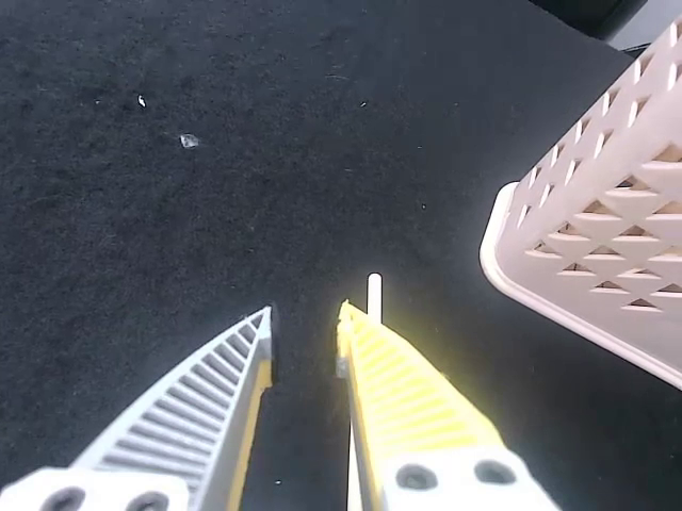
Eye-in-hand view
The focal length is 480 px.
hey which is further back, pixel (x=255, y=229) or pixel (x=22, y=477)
Pixel (x=255, y=229).

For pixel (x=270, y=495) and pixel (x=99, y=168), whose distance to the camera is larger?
Pixel (x=99, y=168).

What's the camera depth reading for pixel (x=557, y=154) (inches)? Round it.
About 9 inches.

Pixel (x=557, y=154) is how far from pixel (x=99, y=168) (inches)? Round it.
About 8 inches.

